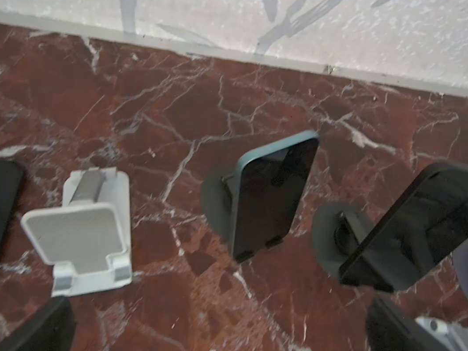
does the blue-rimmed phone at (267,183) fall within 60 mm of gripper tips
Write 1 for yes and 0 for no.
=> 0
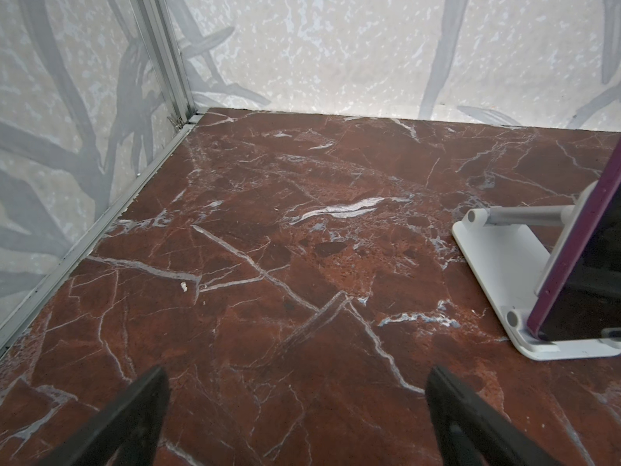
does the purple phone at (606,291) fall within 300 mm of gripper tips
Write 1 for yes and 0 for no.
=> 1
